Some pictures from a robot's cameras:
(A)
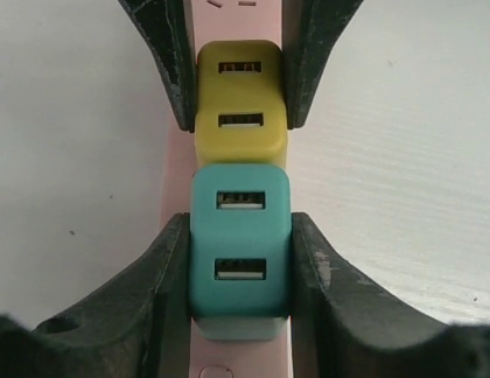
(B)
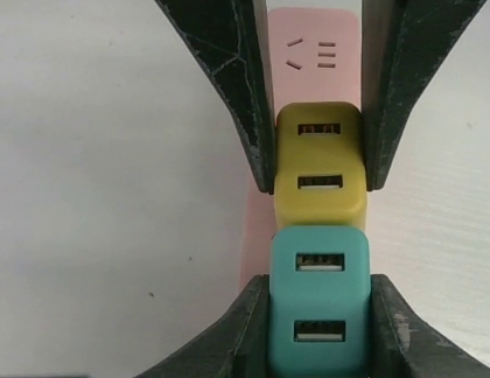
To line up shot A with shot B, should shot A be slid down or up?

Down.

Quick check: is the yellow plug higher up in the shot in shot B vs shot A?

No.

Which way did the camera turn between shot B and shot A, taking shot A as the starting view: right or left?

Left.

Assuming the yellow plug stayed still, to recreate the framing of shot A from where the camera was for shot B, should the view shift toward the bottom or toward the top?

Toward the bottom.

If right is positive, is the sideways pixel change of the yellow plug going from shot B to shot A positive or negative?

Negative.

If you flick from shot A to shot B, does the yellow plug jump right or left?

Right.

